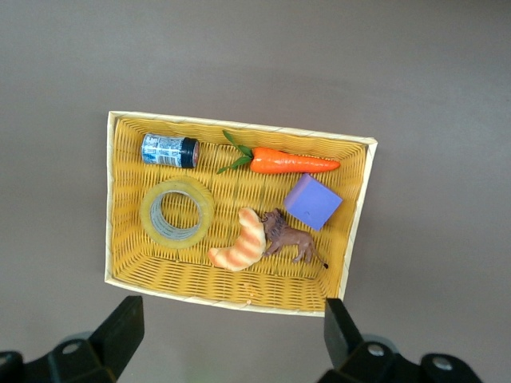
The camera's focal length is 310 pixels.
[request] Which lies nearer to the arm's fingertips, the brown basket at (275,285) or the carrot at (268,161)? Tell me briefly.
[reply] The answer is the carrot.
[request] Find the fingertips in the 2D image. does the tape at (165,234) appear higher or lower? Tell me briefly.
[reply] The tape at (165,234) is higher in the 2D image.
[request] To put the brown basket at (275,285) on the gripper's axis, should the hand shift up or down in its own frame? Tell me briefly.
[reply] Move the gripper down.
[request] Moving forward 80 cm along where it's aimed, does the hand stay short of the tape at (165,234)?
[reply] No
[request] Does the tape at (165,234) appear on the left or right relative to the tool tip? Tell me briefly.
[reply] From what I can see, left.
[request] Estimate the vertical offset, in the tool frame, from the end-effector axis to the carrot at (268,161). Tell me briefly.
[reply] It's 7.1 cm up in the gripper's frame.
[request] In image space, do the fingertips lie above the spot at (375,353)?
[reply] Yes.
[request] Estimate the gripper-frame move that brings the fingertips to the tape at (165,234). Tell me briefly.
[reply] You'd move 13.5 cm left, 4.8 cm down and 33.5 cm forward.
